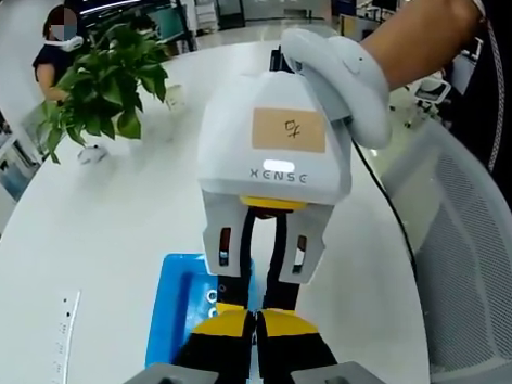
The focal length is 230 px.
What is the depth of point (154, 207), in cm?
42.5
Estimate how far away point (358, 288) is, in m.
0.29
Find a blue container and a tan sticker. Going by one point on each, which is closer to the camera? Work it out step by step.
Blue container: pixel (187, 290), depth ≈ 31.1 cm
Tan sticker: pixel (281, 129), depth ≈ 7.8 cm
Compare the depths: 7.8 < 31.1
Closer to the camera: tan sticker
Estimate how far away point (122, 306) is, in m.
0.30
